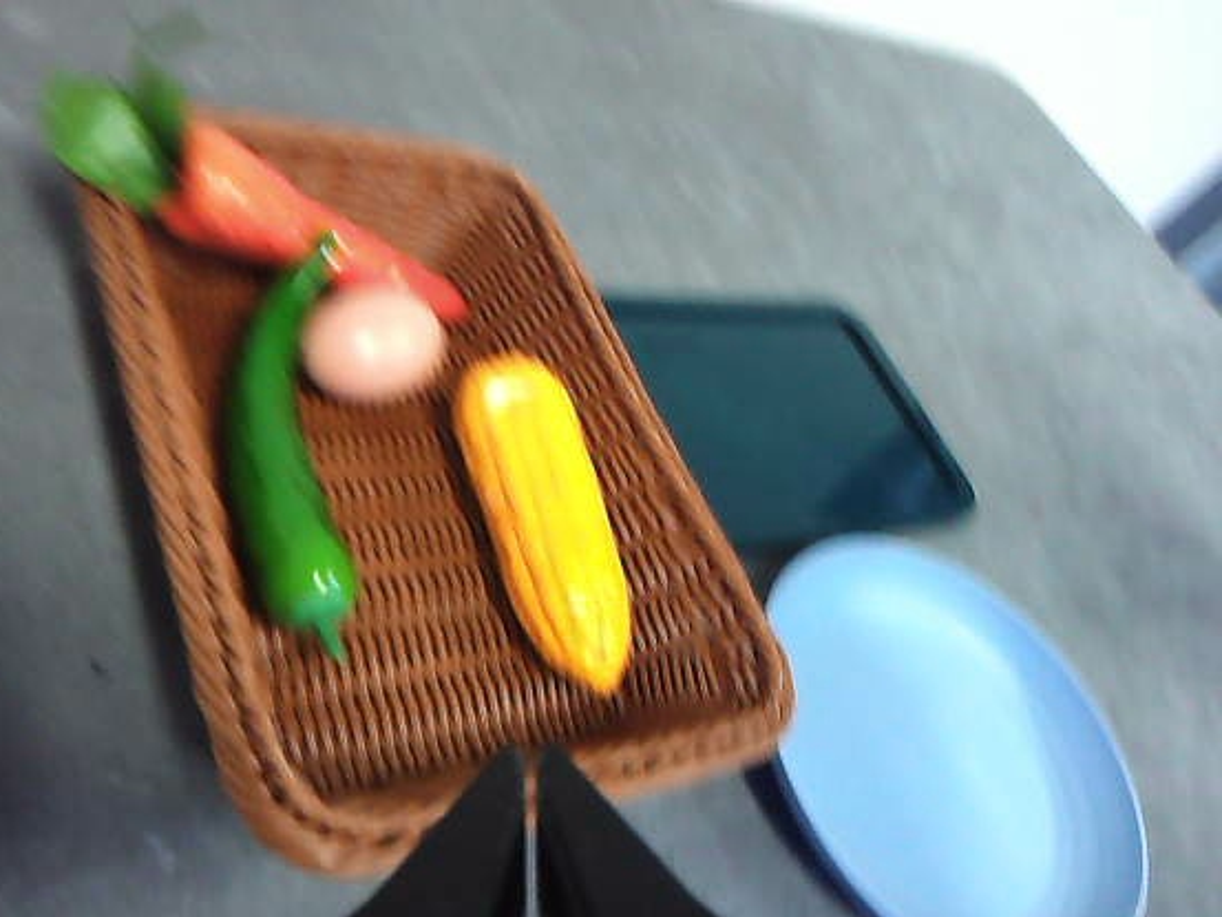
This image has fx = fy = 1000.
For my lab report, what is the width of the corn seen at <518, 420>? Give it in centimeters. Digits only.
4.1
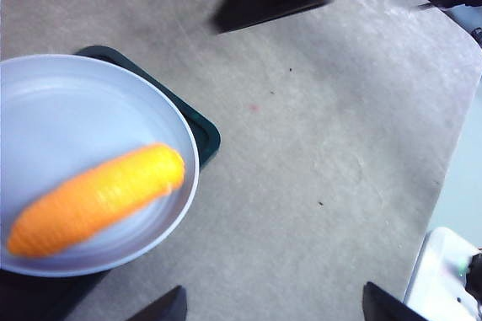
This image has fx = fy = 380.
For my lab report, what is the width of the long orange-yellow bumpy corn cob seen at <115, 189>? Give it in centimeters. Digits only.
4.4
